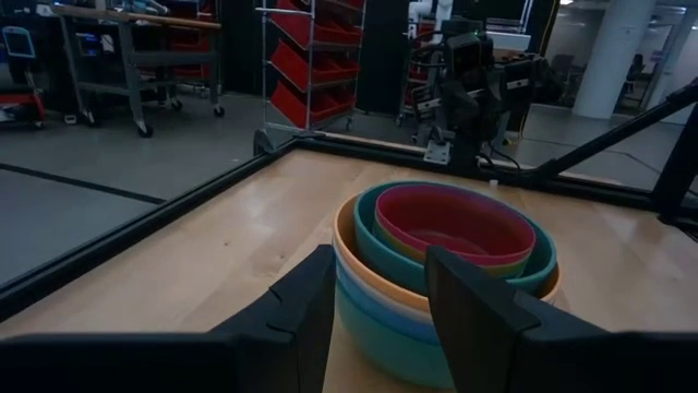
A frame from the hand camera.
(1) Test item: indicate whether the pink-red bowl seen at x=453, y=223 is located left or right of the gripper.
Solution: Right.
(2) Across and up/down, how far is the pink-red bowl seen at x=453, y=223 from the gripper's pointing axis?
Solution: Right by 8.4 centimetres / down by 7.8 centimetres.
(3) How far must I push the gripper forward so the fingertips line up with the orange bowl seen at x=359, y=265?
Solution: Approximately 10.2 centimetres.
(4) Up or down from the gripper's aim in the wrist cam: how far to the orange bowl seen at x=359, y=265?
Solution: Down by 6.2 centimetres.
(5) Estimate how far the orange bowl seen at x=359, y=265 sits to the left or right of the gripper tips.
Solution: Left by 0.5 centimetres.
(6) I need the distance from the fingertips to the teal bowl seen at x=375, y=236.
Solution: Approximately 14.7 centimetres.
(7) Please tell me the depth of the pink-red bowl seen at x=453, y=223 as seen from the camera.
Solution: Approximately 33.0 centimetres.
